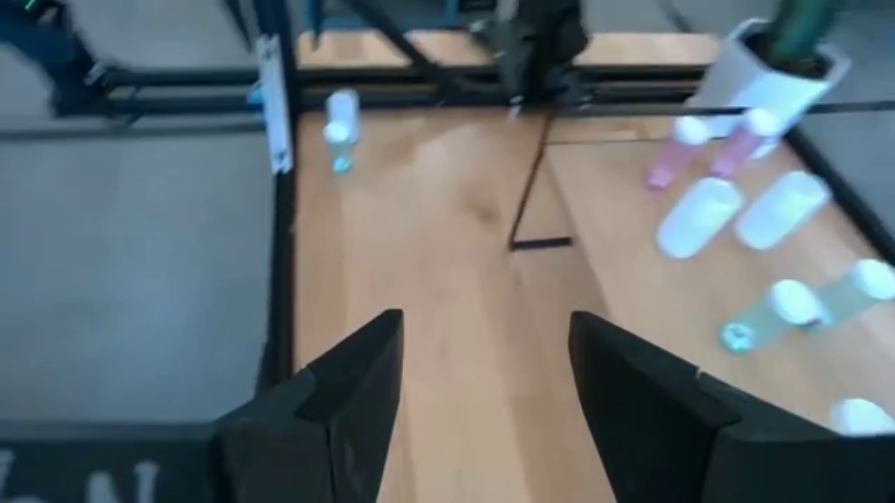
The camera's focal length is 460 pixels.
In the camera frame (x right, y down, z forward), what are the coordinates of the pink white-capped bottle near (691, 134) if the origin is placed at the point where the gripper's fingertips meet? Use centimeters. (17.6, -10.7, 23.5)
